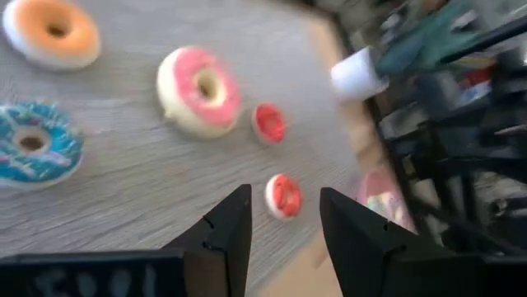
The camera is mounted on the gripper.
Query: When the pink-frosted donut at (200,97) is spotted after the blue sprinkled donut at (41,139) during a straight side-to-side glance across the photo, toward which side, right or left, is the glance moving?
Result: right
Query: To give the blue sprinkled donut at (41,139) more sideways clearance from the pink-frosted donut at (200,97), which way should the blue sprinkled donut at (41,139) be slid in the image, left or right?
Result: left
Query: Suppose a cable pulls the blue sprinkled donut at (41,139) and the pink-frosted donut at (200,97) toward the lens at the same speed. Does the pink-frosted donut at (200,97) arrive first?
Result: no
